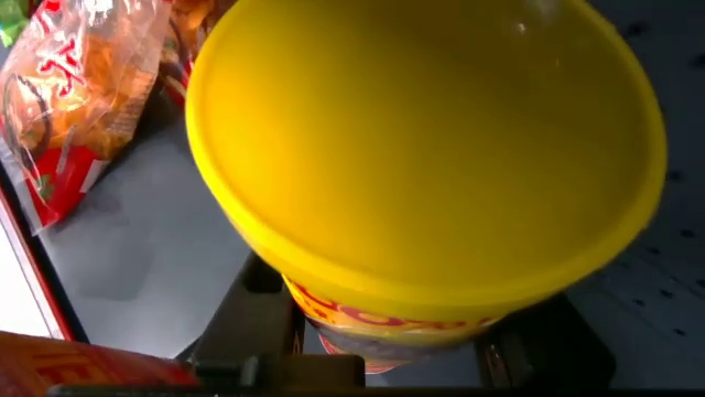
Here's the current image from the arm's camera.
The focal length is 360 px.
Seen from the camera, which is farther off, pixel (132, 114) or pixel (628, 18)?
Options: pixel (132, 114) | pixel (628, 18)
pixel (132, 114)
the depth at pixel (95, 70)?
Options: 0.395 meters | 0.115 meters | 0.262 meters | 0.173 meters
0.262 meters
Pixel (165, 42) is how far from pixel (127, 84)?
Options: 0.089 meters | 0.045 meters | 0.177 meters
0.045 meters
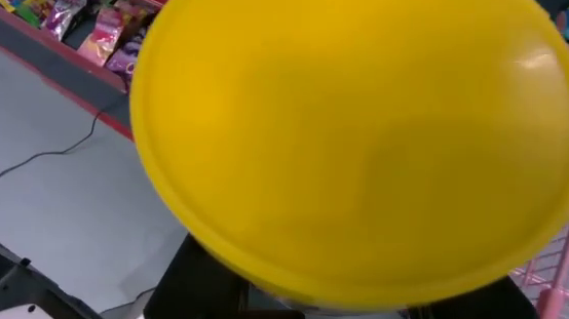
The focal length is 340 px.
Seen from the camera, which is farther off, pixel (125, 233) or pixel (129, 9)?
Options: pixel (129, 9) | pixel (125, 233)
pixel (125, 233)
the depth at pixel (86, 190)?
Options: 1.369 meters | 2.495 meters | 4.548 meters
1.369 meters
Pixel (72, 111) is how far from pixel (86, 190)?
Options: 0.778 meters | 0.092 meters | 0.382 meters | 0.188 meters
0.382 meters
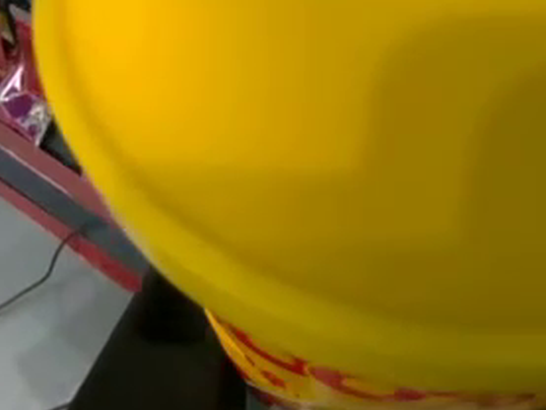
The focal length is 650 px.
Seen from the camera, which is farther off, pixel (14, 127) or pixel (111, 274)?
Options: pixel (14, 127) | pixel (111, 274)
pixel (111, 274)
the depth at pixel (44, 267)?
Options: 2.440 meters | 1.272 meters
1.272 meters
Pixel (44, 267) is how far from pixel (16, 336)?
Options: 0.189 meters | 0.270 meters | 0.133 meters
0.133 meters
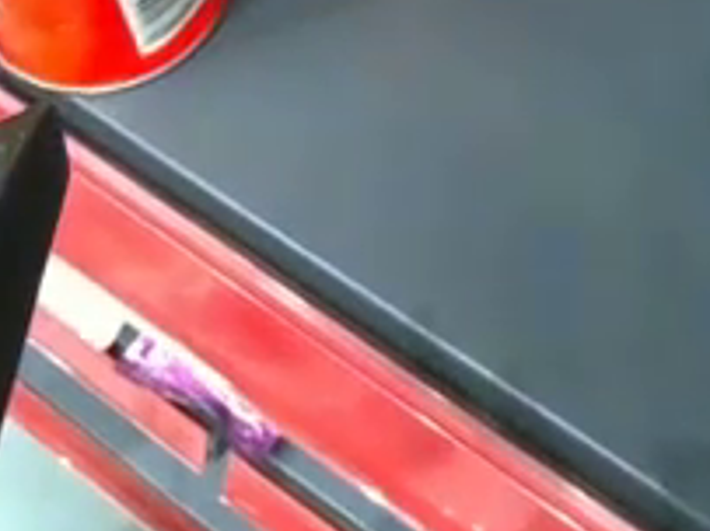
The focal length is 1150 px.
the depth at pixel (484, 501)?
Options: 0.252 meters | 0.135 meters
0.252 meters
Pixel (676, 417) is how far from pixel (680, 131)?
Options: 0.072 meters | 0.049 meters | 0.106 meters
0.072 meters
